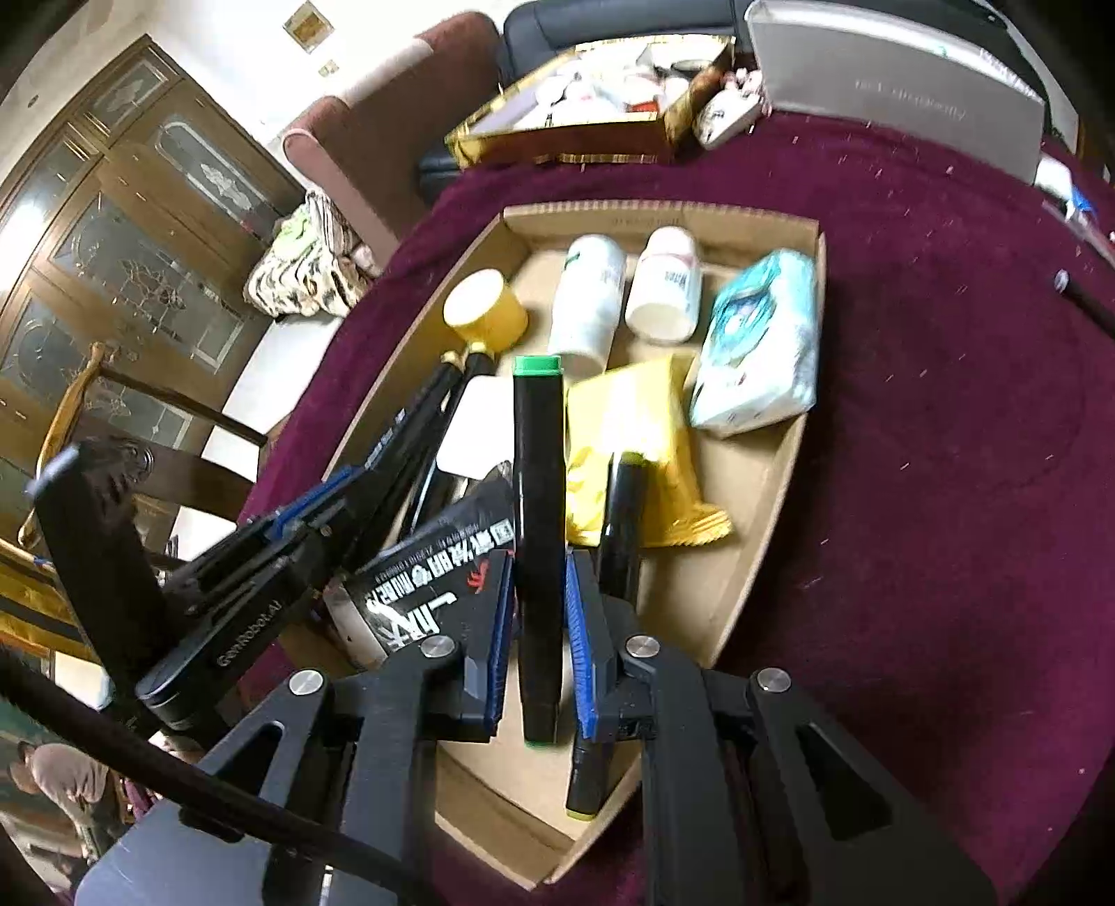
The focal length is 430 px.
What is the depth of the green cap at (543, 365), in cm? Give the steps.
Actual span ~ 1.5 cm
Edge pixels: (514, 365), (561, 366)
Span in pixels = sqrt((561 - 514)**2 + (366 - 365)**2) = 47 px
Depth = focal length * actual span / span in pixels = 430 * 1.5 / 47 = 13.7 cm
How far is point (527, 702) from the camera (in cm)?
13.3
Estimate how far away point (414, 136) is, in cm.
103.3
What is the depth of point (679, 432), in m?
0.154
